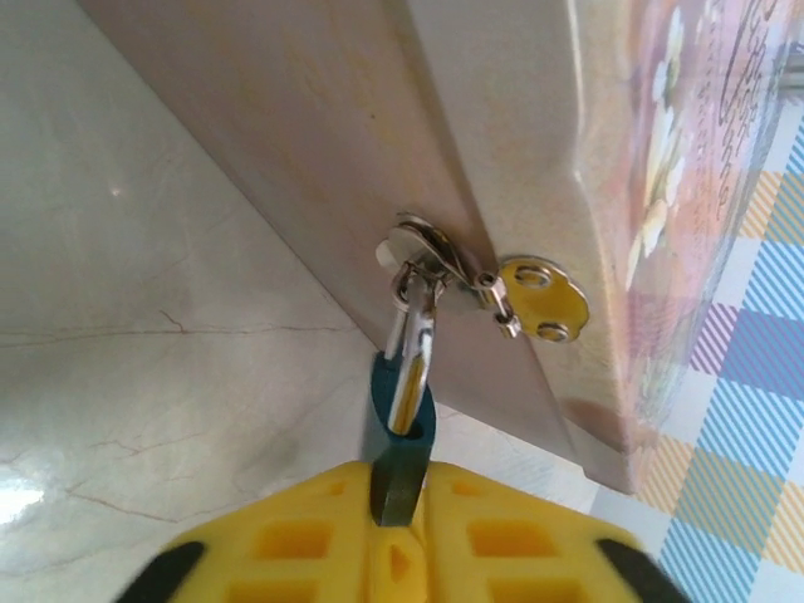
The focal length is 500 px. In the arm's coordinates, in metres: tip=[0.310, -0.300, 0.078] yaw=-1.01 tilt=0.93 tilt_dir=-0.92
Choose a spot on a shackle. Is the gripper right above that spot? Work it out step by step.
Shackle: at (412, 364)
Going straight down, the gripper lands at: (399, 489)
Error right in the image ≈ -0.001 m
Error up in the image ≈ 0.028 m
Image right, in the arm's axes = (cos(yaw), sin(yaw)) = (cos(-1.01), sin(-1.01)) = (0.532, -0.847)
Image up, in the arm's axes = (-sin(yaw), cos(yaw)) = (0.847, 0.532)
Move = error right × image right + error up × image up = -0.001 × (0.532, -0.847) + 0.028 × (0.847, 0.532) = (0.023, 0.016) m
Target = tip + move = (0.310, -0.300) + (0.023, 0.016) = (0.333, -0.284) m
Length of the move = √(0.023² + 0.016²) = 0.028 m
Lined up (within 0.02 m)? 0.028 ≥ 0.02, so no
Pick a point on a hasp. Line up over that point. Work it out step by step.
Hasp: at (421, 244)
Going straight down, the gripper lands at: (399, 489)
Error right in the image ≈ 0.002 m
Error up in the image ≈ 0.047 m
Image right, in the arm's axes = (cos(yaw), sin(yaw)) = (cos(-1.01), sin(-1.01)) = (0.532, -0.847)
Image up, in the arm's axes = (-sin(yaw), cos(yaw)) = (0.847, 0.532)
Move = error right × image right + error up × image up = 0.002 × (0.532, -0.847) + 0.047 × (0.847, 0.532) = (0.041, 0.023) m
Target = tip + move = (0.310, -0.300) + (0.041, 0.023) = (0.351, -0.277) m
Length of the move = √(0.041² + 0.023²) = 0.047 m
Lined up before moving (within 0.02 m)? 0.047 ≥ 0.02, so no
